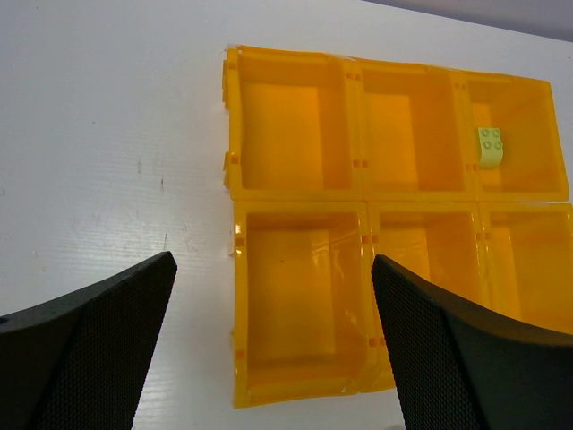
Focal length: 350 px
- Does the point at column 30, row 53 lie farther from the camera than the point at column 525, row 21? True or false?
- False
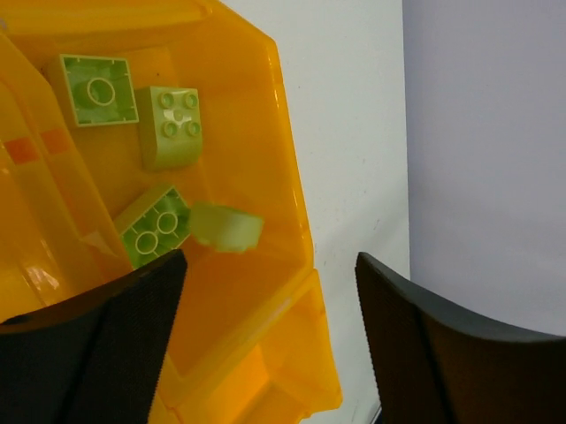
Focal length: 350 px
- Does the point at column 397, row 61 lie farther from the camera than the point at column 172, row 344? True or false?
- True
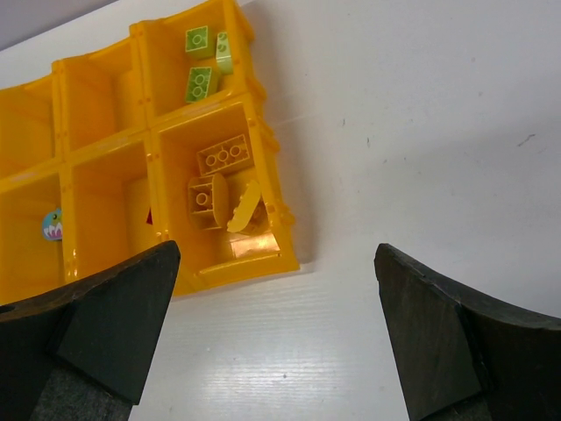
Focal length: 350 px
- Does the point at column 238, row 117 lie farther from the camera than the point at column 477, row 295? True or false?
- True
